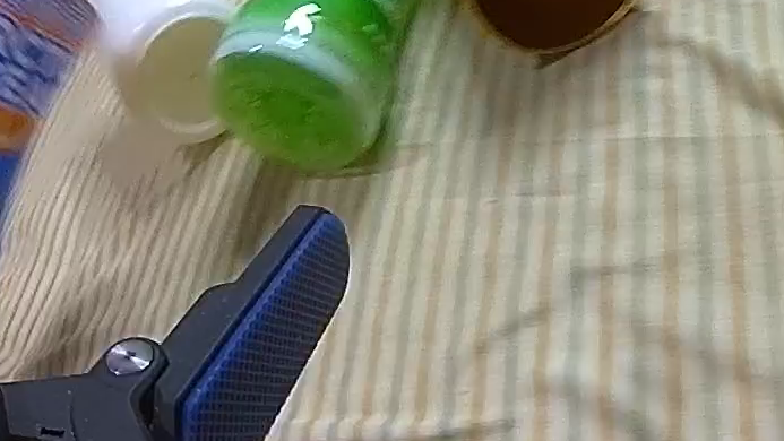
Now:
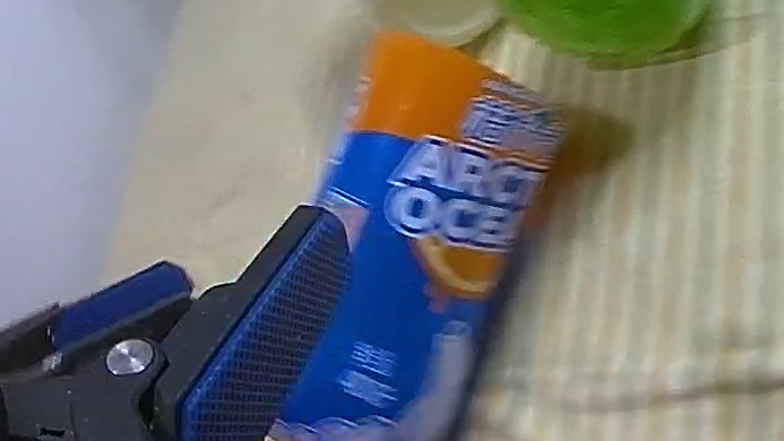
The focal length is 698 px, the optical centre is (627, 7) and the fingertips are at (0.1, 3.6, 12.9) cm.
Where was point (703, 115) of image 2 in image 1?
[368, 222]
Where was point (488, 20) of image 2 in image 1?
[221, 124]
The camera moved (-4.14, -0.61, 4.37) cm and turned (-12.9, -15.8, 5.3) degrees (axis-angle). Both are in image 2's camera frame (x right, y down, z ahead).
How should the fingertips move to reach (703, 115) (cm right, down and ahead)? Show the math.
Same point in image 1: (368, 222)
Lens distortion: too large to triangulate
Depth by eye ≈ 20.3 cm
Right of the camera = (x - centre x) · depth / focal length = (703 - 627) · 20.3 / 698 = 2.2 cm
Down from the camera = (y - centre y) · depth / focal length = (115 - 7) · 20.3 / 698 = 3.1 cm
From the fingertips = (right, down, depth) - fingertips = (2.2, 3.1, 20.3) - (0.1, 3.6, 12.9) = (2.1, -0.5, 7.4) cm
Between the fingers? no
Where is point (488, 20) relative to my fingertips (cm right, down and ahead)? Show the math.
Same point in image 1: (221, 124)
Lens distortion: too large to triangulate
Depth by eye ≈ 26.6 cm
Right of the camera = (x - centre x) · depth / focal length = (488 - 627) · 26.6 / 698 = -5.3 cm
Down from the camera = (y - centre y) · depth / focal length = (20 - 7) · 26.6 / 698 = 0.5 cm
From the fingertips = (right, down, depth) - fingertips = (-5.3, 0.5, 26.6) - (0.1, 3.6, 12.9) = (-5.4, -3.1, 13.7) cm
Between the fingers? no
